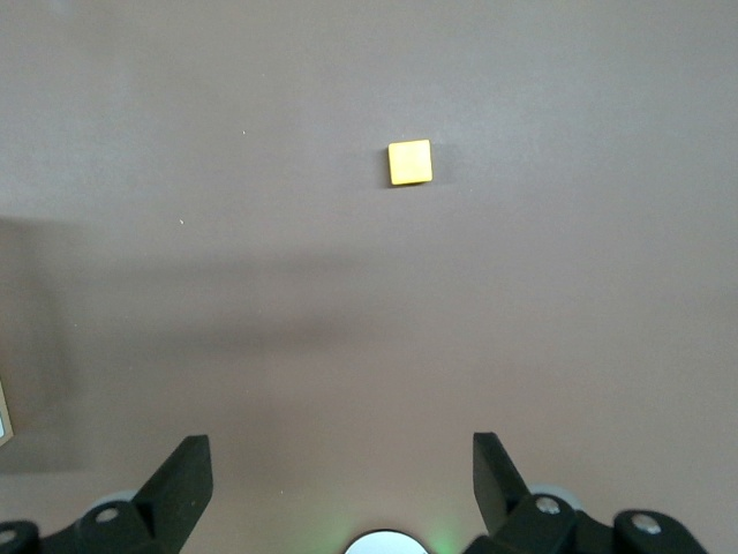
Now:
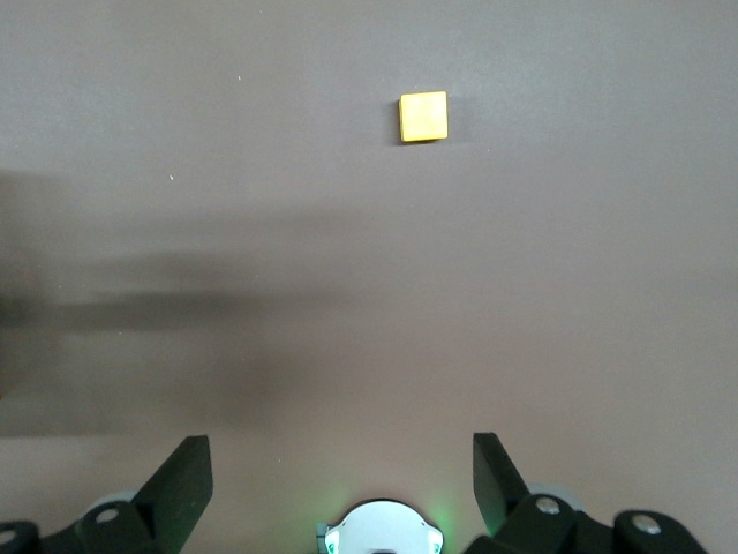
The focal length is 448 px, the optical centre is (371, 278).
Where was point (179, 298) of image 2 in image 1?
[187, 334]
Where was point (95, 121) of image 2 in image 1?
[113, 173]
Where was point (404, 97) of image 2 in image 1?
[391, 145]
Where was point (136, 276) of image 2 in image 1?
[147, 314]
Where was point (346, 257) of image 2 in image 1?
[343, 292]
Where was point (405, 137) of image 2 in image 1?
[394, 181]
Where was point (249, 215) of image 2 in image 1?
[253, 254]
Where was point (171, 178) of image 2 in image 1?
[181, 222]
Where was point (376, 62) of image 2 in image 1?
[366, 116]
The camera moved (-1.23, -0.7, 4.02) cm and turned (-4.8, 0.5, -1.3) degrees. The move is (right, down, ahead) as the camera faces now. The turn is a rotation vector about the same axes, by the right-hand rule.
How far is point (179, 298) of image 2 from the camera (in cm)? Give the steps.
Match in image 1: (187, 334)
Lens distortion: small
Without the rotation = (187, 334) rotated by (4.8, -0.5, 1.3) degrees = (183, 292)
Shift in y = 292 - 298 = -6 px, too small to triangulate
Depth ≈ 61.4 cm
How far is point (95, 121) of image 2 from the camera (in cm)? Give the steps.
Match in image 1: (113, 173)
Lens distortion: small
Without the rotation = (113, 173) rotated by (4.8, -0.5, 1.3) degrees = (104, 126)
Shift in x = 104 - 95 = 9 px, too small to triangulate
Depth ≈ 54.8 cm
